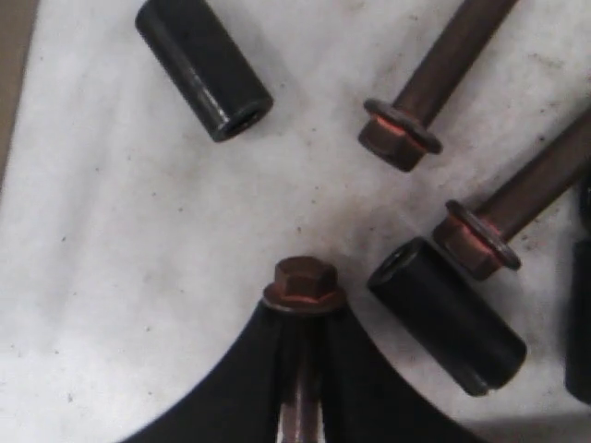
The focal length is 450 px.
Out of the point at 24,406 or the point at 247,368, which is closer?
the point at 247,368

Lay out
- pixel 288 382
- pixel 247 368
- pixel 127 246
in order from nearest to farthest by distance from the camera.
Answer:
1. pixel 247 368
2. pixel 288 382
3. pixel 127 246

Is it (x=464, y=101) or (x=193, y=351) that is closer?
(x=464, y=101)

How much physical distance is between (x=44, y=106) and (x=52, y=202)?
26 mm

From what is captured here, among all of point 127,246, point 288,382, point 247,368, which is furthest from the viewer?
point 127,246

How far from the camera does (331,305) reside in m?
0.103

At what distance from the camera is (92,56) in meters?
0.119

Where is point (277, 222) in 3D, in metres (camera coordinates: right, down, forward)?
(-0.005, 0.005, 0.117)

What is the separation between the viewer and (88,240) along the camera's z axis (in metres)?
0.128

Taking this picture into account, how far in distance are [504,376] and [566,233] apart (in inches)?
1.40

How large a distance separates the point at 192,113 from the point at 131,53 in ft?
0.071

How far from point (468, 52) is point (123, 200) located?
0.092 metres

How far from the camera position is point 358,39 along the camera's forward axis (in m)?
0.107

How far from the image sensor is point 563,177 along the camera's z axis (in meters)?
0.093

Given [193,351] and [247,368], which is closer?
[247,368]

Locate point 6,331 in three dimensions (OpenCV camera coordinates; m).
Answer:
(-0.086, 0.039, 0.137)

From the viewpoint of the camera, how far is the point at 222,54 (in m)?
0.098

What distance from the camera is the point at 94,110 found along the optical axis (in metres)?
0.121

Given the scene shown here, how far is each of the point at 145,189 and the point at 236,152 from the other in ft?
0.090

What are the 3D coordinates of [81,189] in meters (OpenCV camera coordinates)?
(-0.059, -0.003, 0.126)

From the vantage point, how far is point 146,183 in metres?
0.122

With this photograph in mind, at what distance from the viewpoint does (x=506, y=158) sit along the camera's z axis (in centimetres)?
10.5
